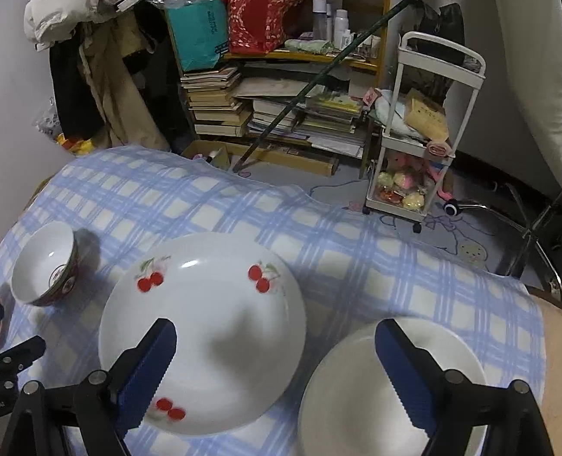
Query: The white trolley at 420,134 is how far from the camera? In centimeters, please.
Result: Depth: 57 centimeters.
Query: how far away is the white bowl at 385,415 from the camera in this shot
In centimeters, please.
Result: I'd estimate 16 centimeters.
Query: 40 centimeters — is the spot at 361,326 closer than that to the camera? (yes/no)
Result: Yes.
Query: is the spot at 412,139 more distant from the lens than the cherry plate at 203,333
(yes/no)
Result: Yes.
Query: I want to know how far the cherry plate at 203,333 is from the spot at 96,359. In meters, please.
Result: Looks like 0.12 meters.
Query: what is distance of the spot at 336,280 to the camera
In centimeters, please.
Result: Around 24 centimeters.
